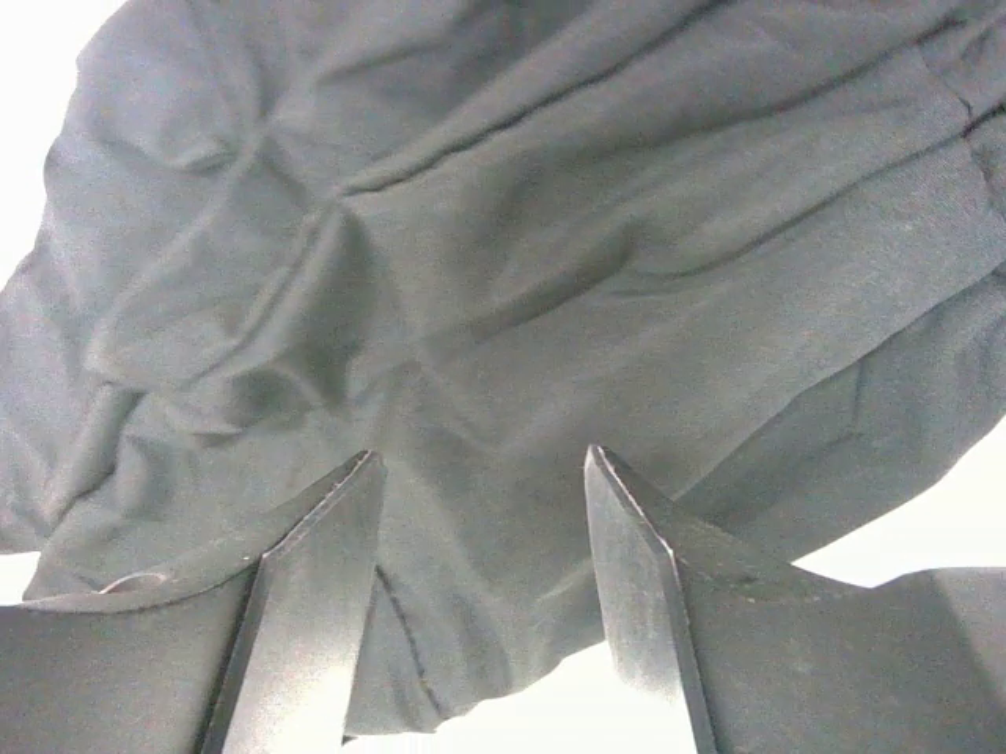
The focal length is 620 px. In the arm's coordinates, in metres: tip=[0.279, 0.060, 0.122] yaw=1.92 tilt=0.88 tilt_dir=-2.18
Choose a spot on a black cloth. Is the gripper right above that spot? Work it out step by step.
Black cloth: pixel (711, 184)
Where the gripper would land: (640, 393)
Gap right in the image ~ 0.023 m
Gap up in the image ~ 0.071 m
Image right, in the arm's axes = (cos(yaw), sin(yaw)) = (cos(1.92), sin(1.92)) = (-0.342, 0.940)
Image up, in the arm's axes = (-sin(yaw), cos(yaw)) = (-0.940, -0.342)
Move = gap right * image right + gap up * image up = 0.023 * (-0.342, 0.940) + 0.071 * (-0.940, -0.342) = (-0.075, -0.003) m
Target = tip + move = (0.279, 0.060) + (-0.075, -0.003) = (0.204, 0.057) m
Length of the move = sqrt((-0.075)**2 + (-0.003)**2) = 0.075 m
Lined up (within 0.02 m)? 0.075 >= 0.02, so no
